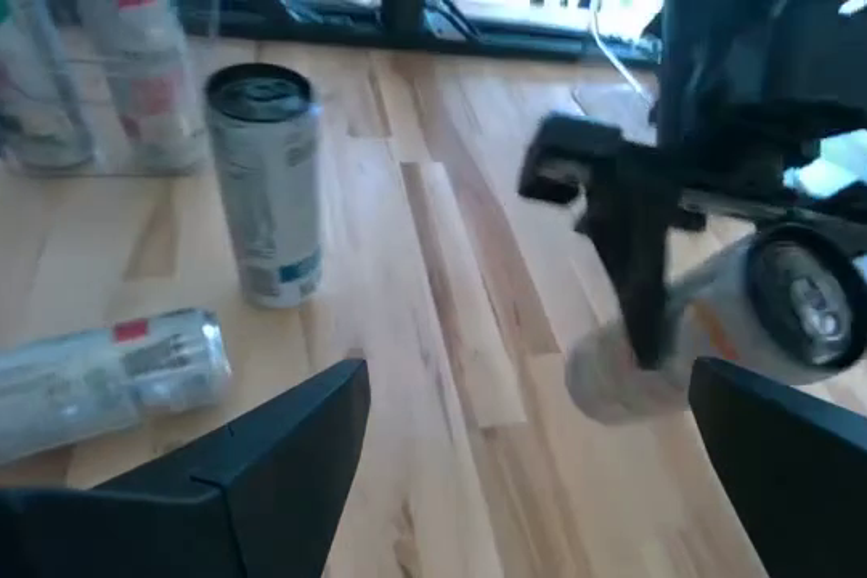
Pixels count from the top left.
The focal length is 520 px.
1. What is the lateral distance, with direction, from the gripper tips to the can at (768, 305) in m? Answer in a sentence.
Compared with the fingertips, the can at (768, 305) sits off to the side by 0.08 m to the right.
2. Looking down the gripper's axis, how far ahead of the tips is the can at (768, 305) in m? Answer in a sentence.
The approach-axis offset between the TCP and the can at (768, 305) is 0.07 m.
